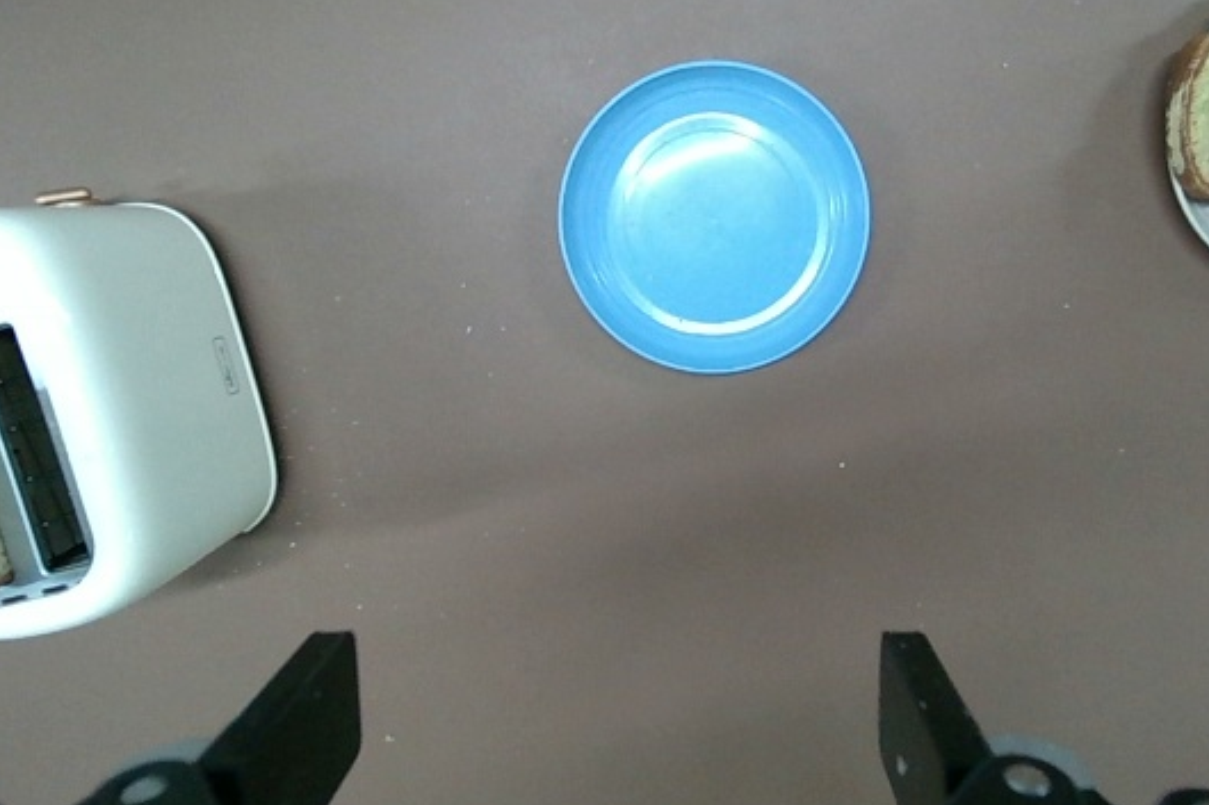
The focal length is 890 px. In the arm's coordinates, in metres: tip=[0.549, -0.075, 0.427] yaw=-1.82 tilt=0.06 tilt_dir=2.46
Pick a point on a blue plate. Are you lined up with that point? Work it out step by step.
Blue plate: pixel (712, 201)
Spot straight below the gripper: (679, 317)
Error right in the picture: about 0.023 m
Error up in the picture: about 0.076 m
Picture right, in the arm's axes = (cos(yaw), sin(yaw)) = (cos(-1.82), sin(-1.82)) = (-0.247, -0.969)
Picture up, in the arm's axes = (-sin(yaw), cos(yaw)) = (0.969, -0.247)
Move = error right * picture right + error up * picture up = 0.023 * (-0.247, -0.969) + 0.076 * (0.969, -0.247) = (0.068, -0.041) m
Goal = tip + move = (0.549, -0.075) + (0.068, -0.041) = (0.617, -0.116) m
Length of the move = sqrt(0.068^2 + (-0.041)^2) = 0.079 m
Lined up (within 0.02 m)? 0.079 >= 0.02, so no
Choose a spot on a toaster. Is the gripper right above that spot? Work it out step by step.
Toaster: pixel (94, 361)
Spot straight below the gripper: (679, 317)
Error right in the picture: about -0.297 m
Error up in the picture: about 0.003 m
Picture right, in the arm's axes = (cos(yaw), sin(yaw)) = (cos(-1.82), sin(-1.82)) = (-0.247, -0.969)
Picture up, in the arm's axes = (-sin(yaw), cos(yaw)) = (0.969, -0.247)
Move = error right * picture right + error up * picture up = -0.297 * (-0.247, -0.969) + 0.003 * (0.969, -0.247) = (0.076, 0.287) m
Goal = tip + move = (0.549, -0.075) + (0.076, 0.287) = (0.625, 0.212) m
Length of the move = sqrt(0.076^2 + 0.287^2) = 0.297 m
Lined up (within 0.02 m)? 0.297 >= 0.02, so no
